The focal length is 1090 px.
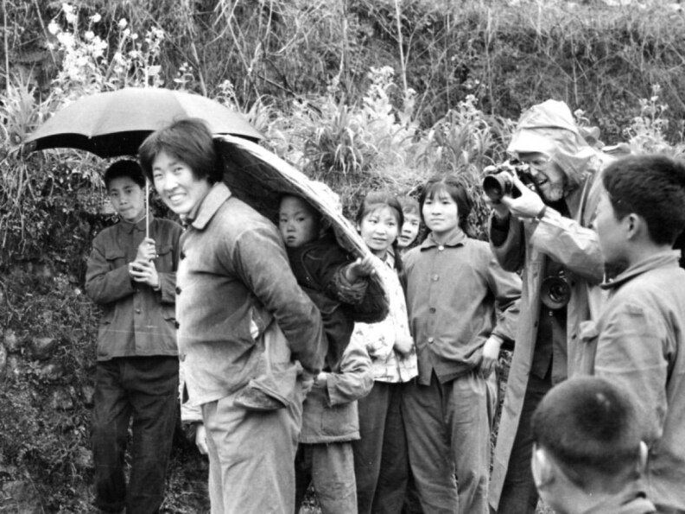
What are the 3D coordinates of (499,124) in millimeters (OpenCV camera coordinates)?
(1521, -1278, 10509)

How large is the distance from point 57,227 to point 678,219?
444 cm

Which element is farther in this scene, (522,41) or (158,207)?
(522,41)

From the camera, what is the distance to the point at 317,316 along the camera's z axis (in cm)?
429

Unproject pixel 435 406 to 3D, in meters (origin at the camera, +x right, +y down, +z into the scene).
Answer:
(0.53, 0.85, 6.17)

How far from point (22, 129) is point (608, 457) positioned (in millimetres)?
5033

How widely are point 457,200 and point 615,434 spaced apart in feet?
12.3

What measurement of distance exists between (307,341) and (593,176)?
1587mm

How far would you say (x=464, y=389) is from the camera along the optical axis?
6.10m

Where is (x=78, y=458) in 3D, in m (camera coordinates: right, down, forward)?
(-1.59, 1.21, 6.57)

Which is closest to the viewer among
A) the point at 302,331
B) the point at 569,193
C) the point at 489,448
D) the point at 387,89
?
the point at 302,331

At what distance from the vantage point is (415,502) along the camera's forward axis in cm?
641

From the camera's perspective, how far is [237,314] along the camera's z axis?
4289 mm

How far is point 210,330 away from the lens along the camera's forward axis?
4291 mm

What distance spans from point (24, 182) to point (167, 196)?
252cm

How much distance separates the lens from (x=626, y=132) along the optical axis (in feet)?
34.4

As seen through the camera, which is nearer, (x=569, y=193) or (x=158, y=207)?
(x=569, y=193)

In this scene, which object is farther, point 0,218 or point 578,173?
point 0,218

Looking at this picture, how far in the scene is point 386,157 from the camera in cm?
800

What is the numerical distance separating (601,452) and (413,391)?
3561 mm

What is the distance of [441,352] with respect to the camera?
240 inches

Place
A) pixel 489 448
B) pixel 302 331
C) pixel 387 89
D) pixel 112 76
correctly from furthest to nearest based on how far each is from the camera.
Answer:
1. pixel 387 89
2. pixel 112 76
3. pixel 489 448
4. pixel 302 331

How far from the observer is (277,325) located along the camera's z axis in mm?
4300
